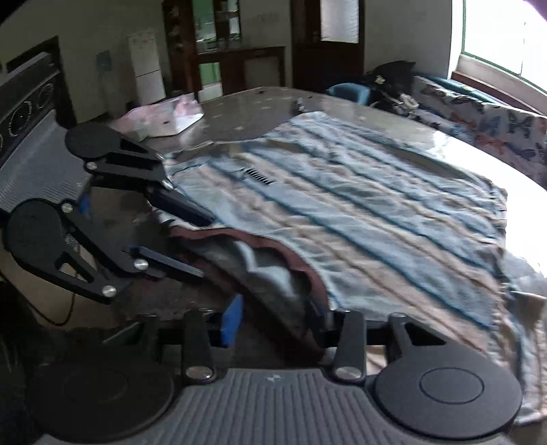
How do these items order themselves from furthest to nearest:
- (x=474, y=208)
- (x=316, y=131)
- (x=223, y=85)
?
1. (x=223, y=85)
2. (x=316, y=131)
3. (x=474, y=208)

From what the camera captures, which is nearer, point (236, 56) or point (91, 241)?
point (91, 241)

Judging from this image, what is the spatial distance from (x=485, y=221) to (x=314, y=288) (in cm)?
25.6

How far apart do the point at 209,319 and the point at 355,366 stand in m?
0.057

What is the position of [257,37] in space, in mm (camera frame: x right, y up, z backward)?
(-196, 2397, -2349)

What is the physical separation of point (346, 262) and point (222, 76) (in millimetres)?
3638

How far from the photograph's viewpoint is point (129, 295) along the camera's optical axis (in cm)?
20.6

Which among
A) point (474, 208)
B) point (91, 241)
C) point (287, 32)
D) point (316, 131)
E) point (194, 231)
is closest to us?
point (91, 241)

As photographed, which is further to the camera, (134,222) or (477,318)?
(134,222)

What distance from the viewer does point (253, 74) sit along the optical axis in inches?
108.63

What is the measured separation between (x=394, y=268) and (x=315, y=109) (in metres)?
0.491

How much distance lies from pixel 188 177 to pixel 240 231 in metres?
0.142

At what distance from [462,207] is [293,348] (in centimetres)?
28.7

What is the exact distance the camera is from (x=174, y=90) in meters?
4.146

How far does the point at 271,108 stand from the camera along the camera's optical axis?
1.896 feet

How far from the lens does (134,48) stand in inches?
113.56

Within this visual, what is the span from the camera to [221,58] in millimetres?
2292

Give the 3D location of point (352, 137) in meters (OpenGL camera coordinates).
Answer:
(0.143, 0.181, -0.422)

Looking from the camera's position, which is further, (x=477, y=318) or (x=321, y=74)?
(x=321, y=74)

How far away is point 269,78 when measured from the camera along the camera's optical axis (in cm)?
263.9

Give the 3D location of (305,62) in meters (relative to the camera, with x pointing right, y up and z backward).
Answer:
(0.351, 1.949, -2.331)

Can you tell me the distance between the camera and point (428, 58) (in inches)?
53.36

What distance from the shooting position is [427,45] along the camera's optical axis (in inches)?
50.63
